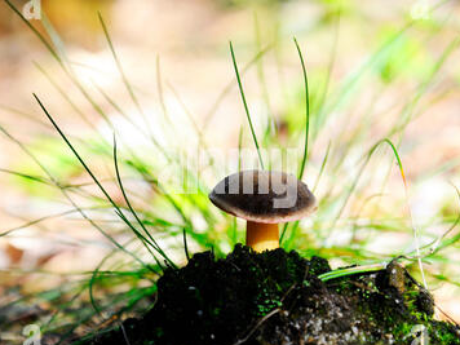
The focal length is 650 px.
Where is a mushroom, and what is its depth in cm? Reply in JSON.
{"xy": [264, 203], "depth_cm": 30.4}
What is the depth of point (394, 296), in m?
0.298
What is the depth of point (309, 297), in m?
0.287
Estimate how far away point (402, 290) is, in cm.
30.2
